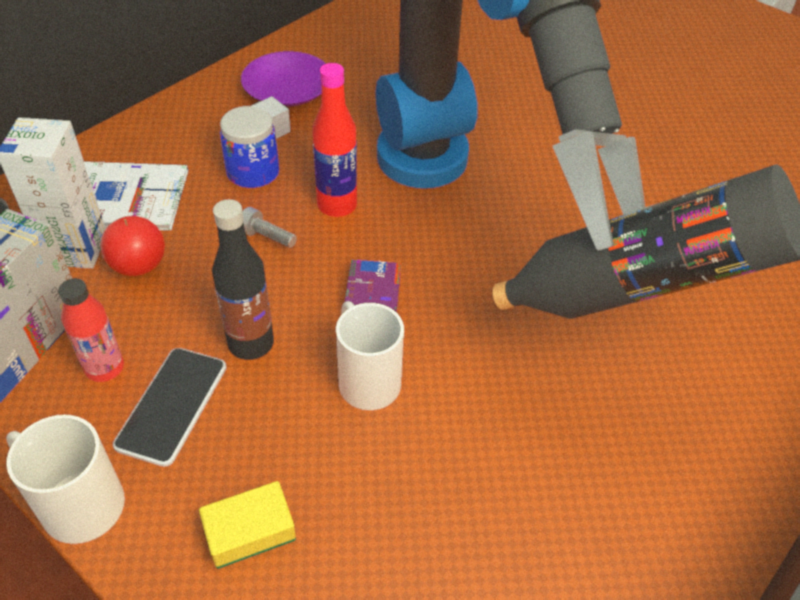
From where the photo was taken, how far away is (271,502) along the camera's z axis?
0.88 meters

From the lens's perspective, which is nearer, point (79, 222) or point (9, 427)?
point (9, 427)

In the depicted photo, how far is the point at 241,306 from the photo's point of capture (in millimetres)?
964

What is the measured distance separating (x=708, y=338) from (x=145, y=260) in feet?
2.46

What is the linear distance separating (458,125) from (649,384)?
46.2 cm

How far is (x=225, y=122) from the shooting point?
3.932 ft

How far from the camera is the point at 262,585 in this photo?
85.5 cm

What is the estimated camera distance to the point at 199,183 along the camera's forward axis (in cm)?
125.8

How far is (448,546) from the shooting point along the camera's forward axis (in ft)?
2.92

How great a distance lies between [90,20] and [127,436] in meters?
0.98

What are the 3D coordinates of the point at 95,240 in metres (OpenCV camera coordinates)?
(-0.420, -0.082, 1.139)

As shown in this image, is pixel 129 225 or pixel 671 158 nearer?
pixel 129 225

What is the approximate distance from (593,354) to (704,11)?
36.36 inches

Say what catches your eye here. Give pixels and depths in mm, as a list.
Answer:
- box (54, 186): 1025 mm
- bowl (284, 78): 1436 mm

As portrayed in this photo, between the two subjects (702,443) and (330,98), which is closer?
(702,443)

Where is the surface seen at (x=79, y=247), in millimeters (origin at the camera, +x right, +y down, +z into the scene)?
(-429, -70, 1106)

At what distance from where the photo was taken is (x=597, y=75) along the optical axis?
0.81m

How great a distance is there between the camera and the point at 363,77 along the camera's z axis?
1451 mm
